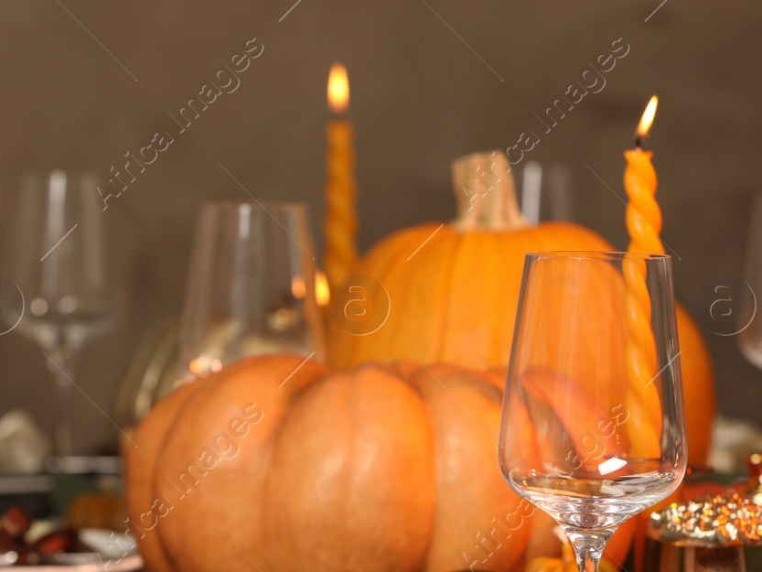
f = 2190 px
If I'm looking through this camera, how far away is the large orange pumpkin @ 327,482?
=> ~128.6 cm
